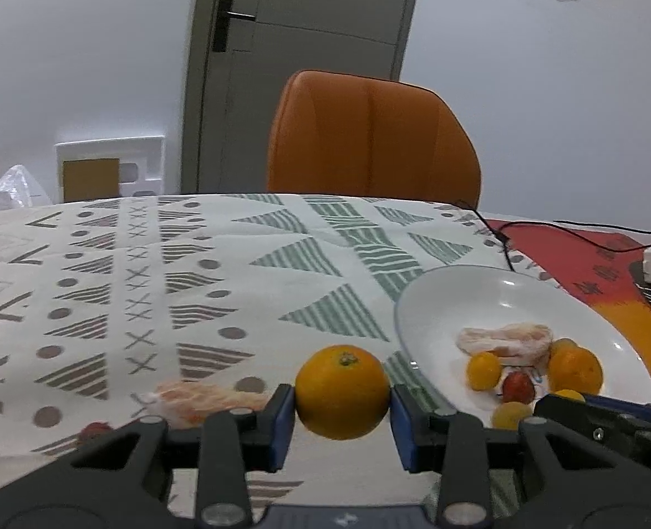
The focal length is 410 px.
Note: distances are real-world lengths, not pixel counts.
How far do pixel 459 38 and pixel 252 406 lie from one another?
4.889 ft

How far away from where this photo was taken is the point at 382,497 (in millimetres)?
179

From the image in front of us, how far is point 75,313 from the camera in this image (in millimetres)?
259

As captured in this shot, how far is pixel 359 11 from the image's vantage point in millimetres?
1479

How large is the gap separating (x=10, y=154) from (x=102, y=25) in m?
0.630

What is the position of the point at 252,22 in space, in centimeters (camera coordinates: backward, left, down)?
(-138.5, 29.0, -94.2)

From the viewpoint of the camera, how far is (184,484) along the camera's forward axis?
0.171 metres

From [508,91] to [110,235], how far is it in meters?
1.165

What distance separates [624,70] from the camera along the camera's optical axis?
698 millimetres

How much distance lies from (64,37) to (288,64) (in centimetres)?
91.8

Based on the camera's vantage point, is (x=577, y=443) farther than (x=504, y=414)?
No

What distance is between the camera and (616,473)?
0.056m

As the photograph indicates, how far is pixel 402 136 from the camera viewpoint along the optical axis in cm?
82.1

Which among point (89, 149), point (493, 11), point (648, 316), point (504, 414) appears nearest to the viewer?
point (504, 414)

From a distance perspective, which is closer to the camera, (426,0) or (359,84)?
(359,84)

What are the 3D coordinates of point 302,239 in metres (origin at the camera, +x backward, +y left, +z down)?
(-0.405, 0.023, -0.024)

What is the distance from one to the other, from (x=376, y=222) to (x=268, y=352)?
0.266 meters

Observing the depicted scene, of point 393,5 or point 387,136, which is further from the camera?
point 393,5

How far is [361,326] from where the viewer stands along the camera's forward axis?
11.80 inches

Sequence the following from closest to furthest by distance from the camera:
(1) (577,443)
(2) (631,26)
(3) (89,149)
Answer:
(1) (577,443), (2) (631,26), (3) (89,149)

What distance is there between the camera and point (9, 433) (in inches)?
6.49

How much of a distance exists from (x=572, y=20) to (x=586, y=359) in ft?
3.409

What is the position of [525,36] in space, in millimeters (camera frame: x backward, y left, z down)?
(-985, -578, -693)
